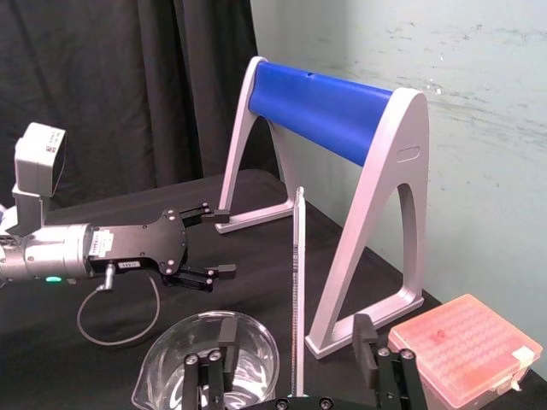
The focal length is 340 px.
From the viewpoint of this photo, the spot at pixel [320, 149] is 108.3 cm away.
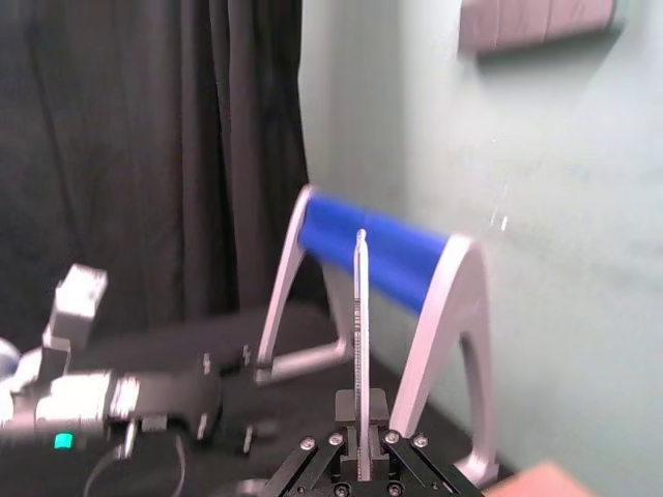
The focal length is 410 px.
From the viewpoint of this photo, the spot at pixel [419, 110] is 89.1 cm away.
